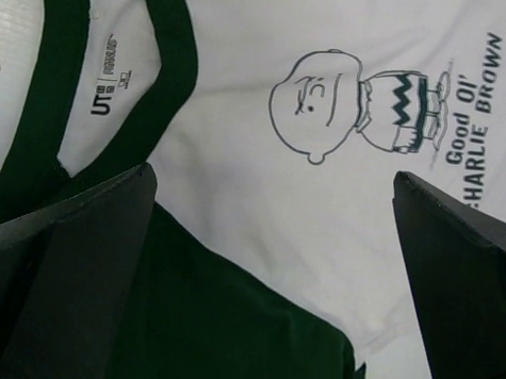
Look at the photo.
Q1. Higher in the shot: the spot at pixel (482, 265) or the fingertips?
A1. In the shot, the fingertips appear higher than the spot at pixel (482, 265).

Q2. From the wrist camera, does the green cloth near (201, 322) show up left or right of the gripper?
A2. Left, no doubt.

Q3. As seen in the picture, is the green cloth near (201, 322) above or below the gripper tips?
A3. In the picture, the green cloth near (201, 322) is below the gripper tips.

